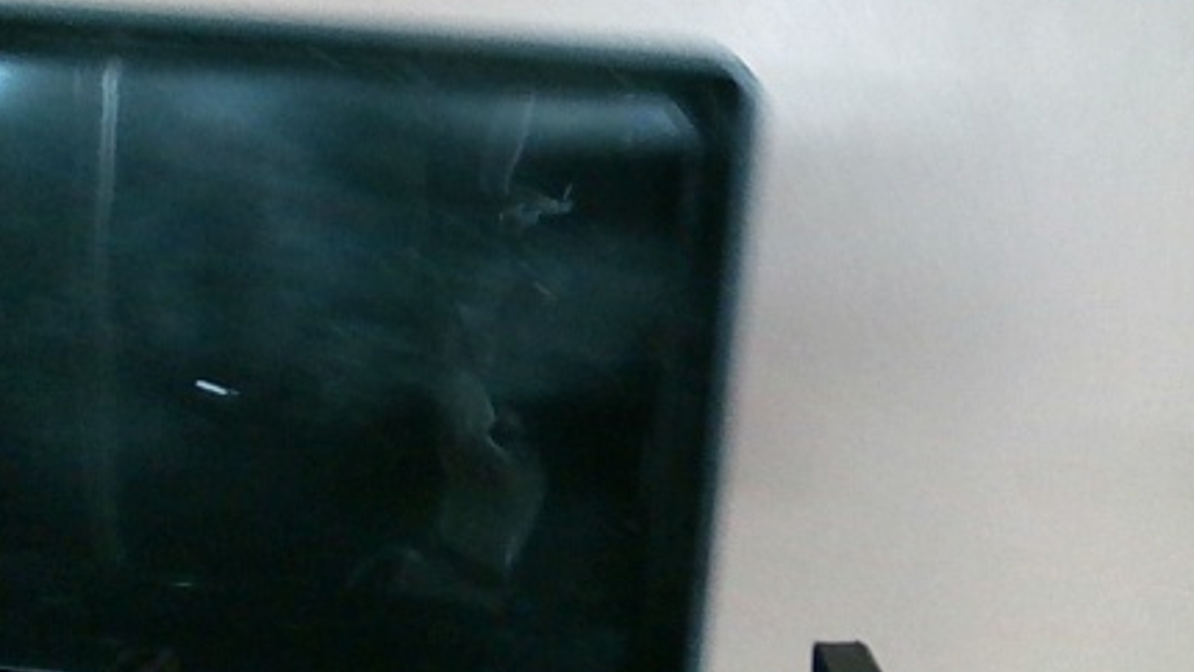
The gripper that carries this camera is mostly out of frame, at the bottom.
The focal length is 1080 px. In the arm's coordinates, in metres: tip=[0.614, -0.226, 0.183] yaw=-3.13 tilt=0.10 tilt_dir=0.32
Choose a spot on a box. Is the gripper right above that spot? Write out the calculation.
Box: at (287, 354)
Where the gripper would land: (581, 381)
Error right in the image ≈ -0.095 m
Error up in the image ≈ 0.008 m
Image right, in the arm's axes = (cos(yaw), sin(yaw)) = (cos(-3.13), sin(-3.13)) = (-1.000, -0.012)
Image up, in the arm's axes = (-sin(yaw), cos(yaw)) = (0.012, -1.000)
Move = error right * image right + error up * image up = -0.095 * (-1.000, -0.012) + 0.008 * (0.012, -1.000) = (0.095, -0.007) m
New position = tip + move = (0.614, -0.226) + (0.095, -0.007) = (0.709, -0.233) m
Distance to move = sqrt(0.095^2 + (-0.007)^2) = 0.095 m
Lined up (within 0.02 m)? 0.095 >= 0.02, so no
